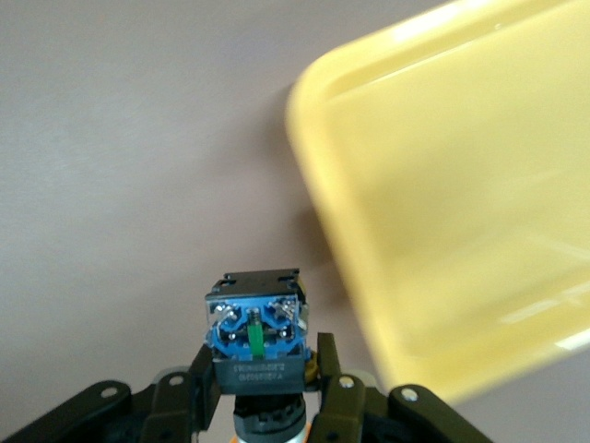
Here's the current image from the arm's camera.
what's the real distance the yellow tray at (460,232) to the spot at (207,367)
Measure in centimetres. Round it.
Looks like 21 cm.

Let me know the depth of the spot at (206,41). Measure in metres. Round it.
It's 0.21 m away.

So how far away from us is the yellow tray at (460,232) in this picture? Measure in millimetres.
260 mm, roughly.

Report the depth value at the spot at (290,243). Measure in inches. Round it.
The depth is 10 in.

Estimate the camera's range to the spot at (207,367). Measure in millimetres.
I'd say 128 mm.

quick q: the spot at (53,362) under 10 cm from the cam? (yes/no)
no

